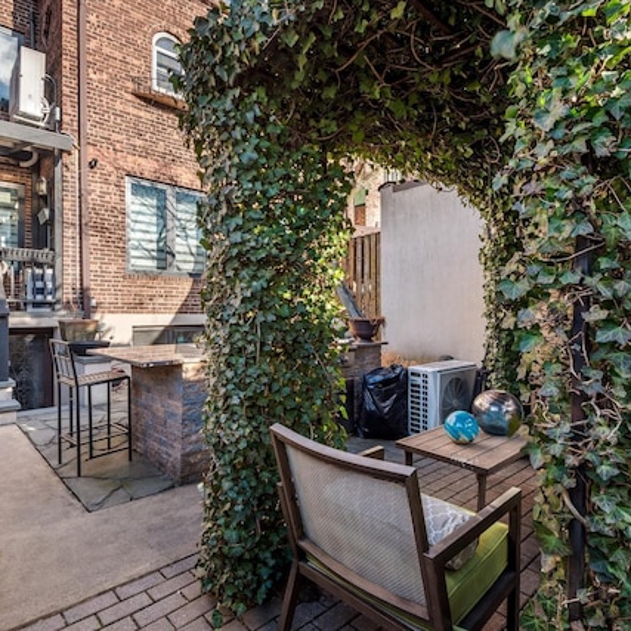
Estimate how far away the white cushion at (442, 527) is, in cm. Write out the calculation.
Edge pixels: (446, 500), (456, 570)
Physical size ≈ 27.1 cm
Size in pixels = √((456 - 446)² + (570 - 500)²) = 71 px
Focal length ≈ 420 px
Distance = focal length × physical size / size in pixels = 420 × 27.1 / 71 = 160.3 cm
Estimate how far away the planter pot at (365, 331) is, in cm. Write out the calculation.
Edge pixels: (349, 321), (382, 321)
Physical size ≈ 40.2 cm
Size in pixels = 382 - 349 = 33 px
Distance = focal length × physical size / size in pixels = 420 × 40.2 / 33 = 511.6 cm
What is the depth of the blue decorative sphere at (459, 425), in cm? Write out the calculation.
Edge pixels: (443, 427), (480, 427)
Physical size ≈ 24.4 cm
Size in pixels = 480 - 443 = 37 px
Distance = focal length × physical size / size in pixels = 420 × 24.4 / 37 = 277.0 cm
